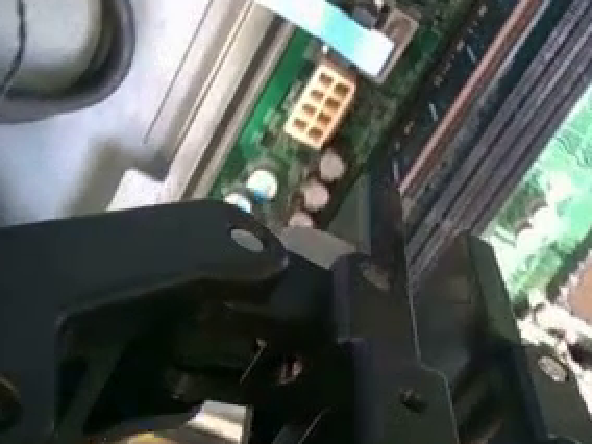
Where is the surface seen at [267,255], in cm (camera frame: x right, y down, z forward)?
(-0.4, 0.5, 11.1)

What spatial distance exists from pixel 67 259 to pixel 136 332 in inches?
0.45

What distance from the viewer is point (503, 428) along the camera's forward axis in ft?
0.35

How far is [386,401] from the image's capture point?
0.09 metres

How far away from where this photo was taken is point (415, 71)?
0.20 metres

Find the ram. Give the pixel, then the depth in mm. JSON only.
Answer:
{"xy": [497, 40], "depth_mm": 164}

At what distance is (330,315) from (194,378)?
1.9cm

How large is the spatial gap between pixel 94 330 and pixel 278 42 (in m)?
0.14

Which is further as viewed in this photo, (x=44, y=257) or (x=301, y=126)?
(x=301, y=126)

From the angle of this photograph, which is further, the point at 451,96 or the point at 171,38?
the point at 171,38

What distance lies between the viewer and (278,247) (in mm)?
114

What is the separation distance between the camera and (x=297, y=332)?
111 mm

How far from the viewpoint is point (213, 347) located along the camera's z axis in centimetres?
10.8

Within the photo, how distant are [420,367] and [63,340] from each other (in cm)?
4.0

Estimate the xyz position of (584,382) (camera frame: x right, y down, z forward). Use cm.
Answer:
(8.4, 4.7, 23.2)

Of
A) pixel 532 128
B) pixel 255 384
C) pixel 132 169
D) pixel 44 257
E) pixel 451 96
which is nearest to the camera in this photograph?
pixel 44 257

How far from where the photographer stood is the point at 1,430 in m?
0.07

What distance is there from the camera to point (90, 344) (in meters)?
0.09
